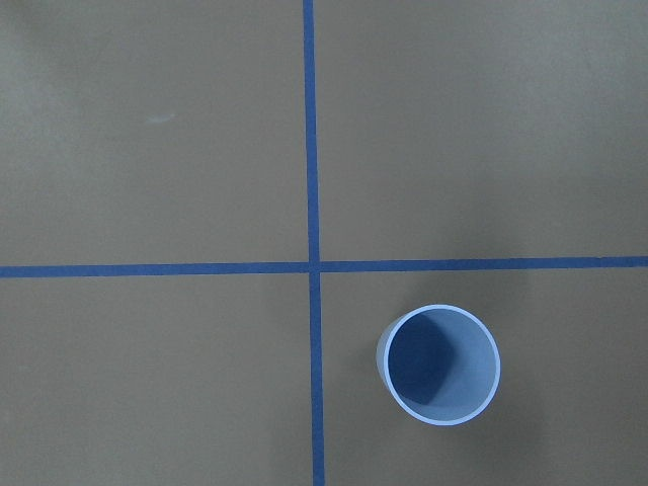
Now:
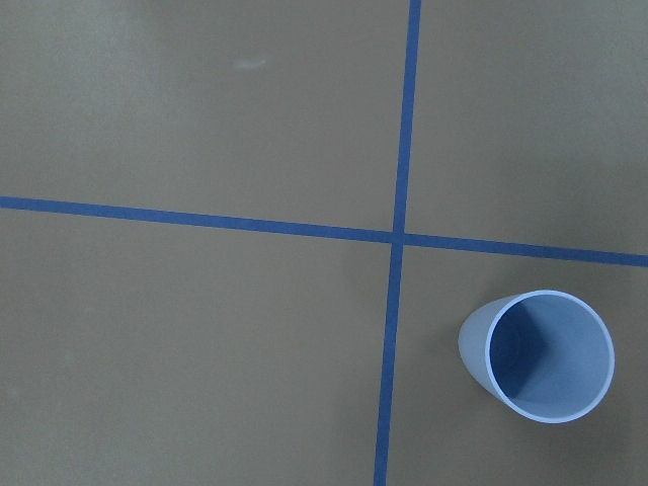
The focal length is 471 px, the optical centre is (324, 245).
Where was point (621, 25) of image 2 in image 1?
[583, 39]
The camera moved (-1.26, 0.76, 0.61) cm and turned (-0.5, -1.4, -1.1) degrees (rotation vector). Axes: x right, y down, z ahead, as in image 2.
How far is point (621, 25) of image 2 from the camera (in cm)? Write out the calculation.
In image 1: (583, 39)
Lens distortion: small
Corrected for the turn = (583, 39) rotated by (0.5, 1.4, 1.1) degrees = (603, 36)
Disparity in x = 603 - 621 = -18 px
Pixels from centre = 603 - 324 = 279 px
Depth = (focal length · move right - pixels from centre · move ahead) / disparity = (471 · (-1.26) - 279 · 0.61) / (-18) = (-593.46 - 170.19) / (-18) = -763.65 / (-18) = 42.4 cm
